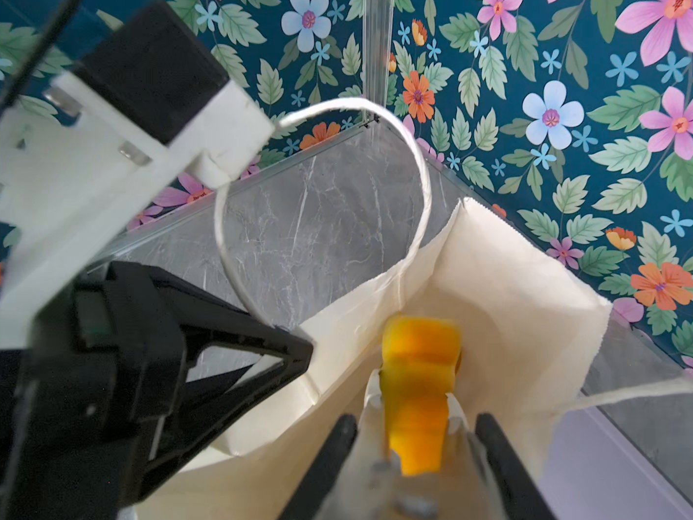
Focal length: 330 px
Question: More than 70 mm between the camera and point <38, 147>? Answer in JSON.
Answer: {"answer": true}

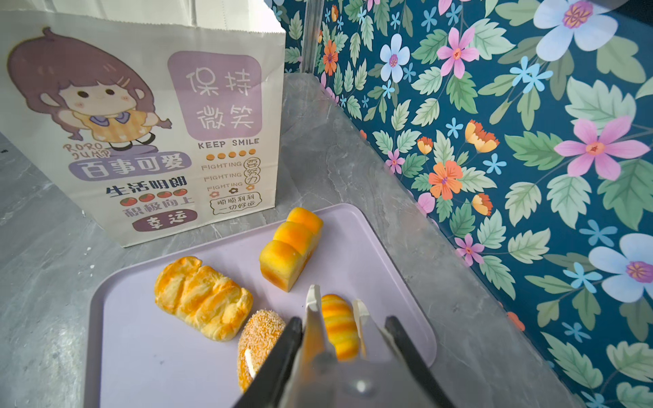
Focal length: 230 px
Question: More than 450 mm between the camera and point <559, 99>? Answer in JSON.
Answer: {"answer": false}

